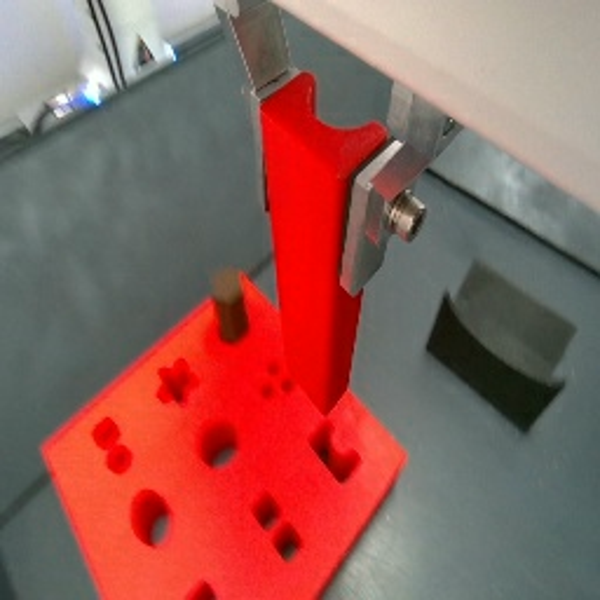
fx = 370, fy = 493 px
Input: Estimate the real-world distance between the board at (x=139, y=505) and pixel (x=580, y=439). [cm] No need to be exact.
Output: approx. 43 cm
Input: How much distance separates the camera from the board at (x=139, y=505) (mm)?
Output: approx. 307 mm
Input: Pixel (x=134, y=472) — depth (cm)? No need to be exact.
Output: approx. 31 cm
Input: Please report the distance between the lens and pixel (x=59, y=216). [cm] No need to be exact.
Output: approx. 37 cm
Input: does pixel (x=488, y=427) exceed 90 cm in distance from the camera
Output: nope
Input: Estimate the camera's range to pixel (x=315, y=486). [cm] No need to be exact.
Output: approx. 31 cm
